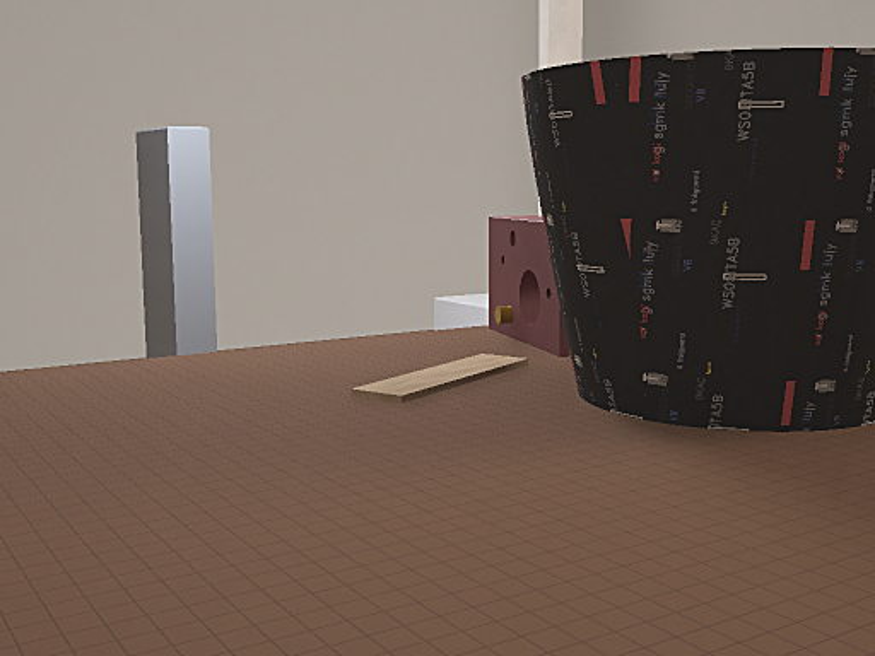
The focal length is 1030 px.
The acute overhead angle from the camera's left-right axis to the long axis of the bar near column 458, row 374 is 56 degrees.
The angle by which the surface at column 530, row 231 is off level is 90 degrees.
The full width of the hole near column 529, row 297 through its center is 0.037 metres.
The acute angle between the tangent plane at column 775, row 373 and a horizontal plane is 78 degrees.
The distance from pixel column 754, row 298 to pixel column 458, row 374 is 0.188 metres.
